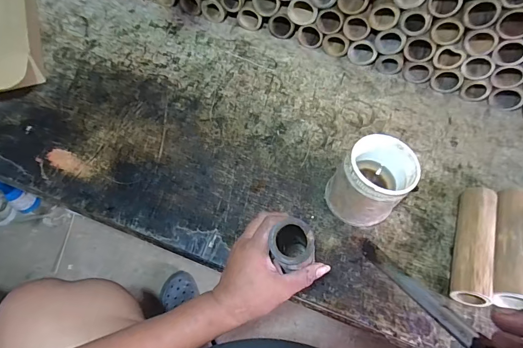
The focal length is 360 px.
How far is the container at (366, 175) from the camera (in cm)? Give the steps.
Endpoints: (406, 144), (335, 216)
Actual size ~ 15.7 cm
Size in pixels = sqrt((406 - 335)**2 + (216 - 144)**2) = 101 px
Depth = focal length * actual size / size in pixels = 360 * 15.7 / 101 = 56.0 cm
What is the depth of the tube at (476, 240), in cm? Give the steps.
Endpoints: (476, 187), (470, 307)
Actual size ~ 18.1 cm
Size in pixels = sqrt((476 - 470)**2 + (307 - 187)**2) = 120 px
Depth = focal length * actual size / size in pixels = 360 * 18.1 / 120 = 54.3 cm
